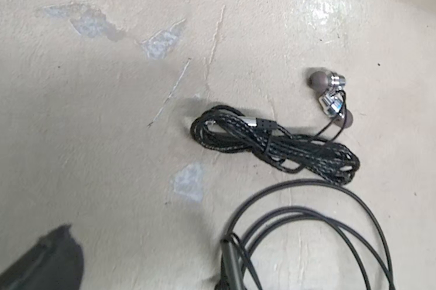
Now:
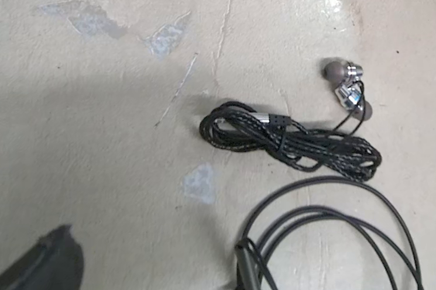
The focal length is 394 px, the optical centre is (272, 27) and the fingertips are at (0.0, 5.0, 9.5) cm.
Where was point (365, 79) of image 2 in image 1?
[347, 89]
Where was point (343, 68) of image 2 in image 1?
[327, 77]
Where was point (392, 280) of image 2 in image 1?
[366, 278]
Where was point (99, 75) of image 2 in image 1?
[97, 75]
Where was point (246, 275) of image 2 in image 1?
[229, 269]
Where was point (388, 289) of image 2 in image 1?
[362, 287]
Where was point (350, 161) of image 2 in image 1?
[331, 165]
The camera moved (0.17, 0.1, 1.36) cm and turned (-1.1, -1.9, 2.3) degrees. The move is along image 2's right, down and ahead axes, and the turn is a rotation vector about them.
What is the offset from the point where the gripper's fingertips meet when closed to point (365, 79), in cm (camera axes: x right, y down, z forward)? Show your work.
Match in image 1: (347, 89)
Lens distortion: small
With the camera's turn undone = (347, 89) rotated by (1.1, 1.9, -2.3) degrees = (363, 78)
Disparity in x = 363 - 365 = -2 px, too small to triangulate
Depth ~ 23.6 cm
Right of the camera ~ 5.6 cm
Down from the camera ~ 2.9 cm
From the fingertips = (right, down, depth) - fingertips = (5.6, 2.9, 23.6) - (0.0, 5.0, 9.5) = (5.6, -2.1, 14.1) cm
Would the fingertips close on that exact spot? no
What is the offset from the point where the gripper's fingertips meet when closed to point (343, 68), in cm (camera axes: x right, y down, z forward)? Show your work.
Match in image 1: (327, 77)
Lens distortion: small
With the camera's turn undone = (327, 77) rotated by (1.1, 1.9, -2.3) degrees = (342, 67)
Disparity in x = 342 - 343 = -1 px, too small to triangulate
Depth ~ 22.3 cm
Right of the camera = (x - centre x) * depth / focal length = (343 - 272) * 22.3 / 394 = 4.0 cm
Down from the camera = (y - centre y) * depth / focal length = (68 - 27) * 22.3 / 394 = 2.3 cm
From the fingertips = (right, down, depth) - fingertips = (4.0, 2.3, 22.3) - (0.0, 5.0, 9.5) = (4.0, -2.7, 12.8) cm
Would the fingertips close on that exact spot? no
